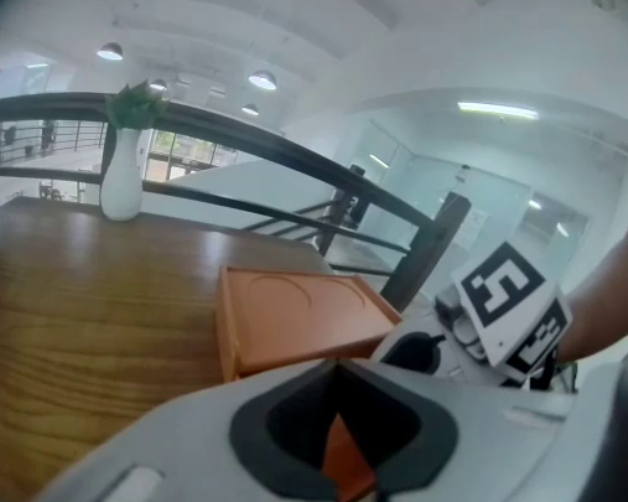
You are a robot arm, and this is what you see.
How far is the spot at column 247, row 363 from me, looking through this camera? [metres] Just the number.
0.136

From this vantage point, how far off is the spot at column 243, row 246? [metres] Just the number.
0.468

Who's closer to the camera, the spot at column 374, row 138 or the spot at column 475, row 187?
spot at column 475, row 187

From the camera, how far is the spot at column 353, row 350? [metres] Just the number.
0.212

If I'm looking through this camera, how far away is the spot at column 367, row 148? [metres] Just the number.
3.642

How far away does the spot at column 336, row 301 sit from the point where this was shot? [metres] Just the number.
0.270

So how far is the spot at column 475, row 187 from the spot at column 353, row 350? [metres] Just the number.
3.891

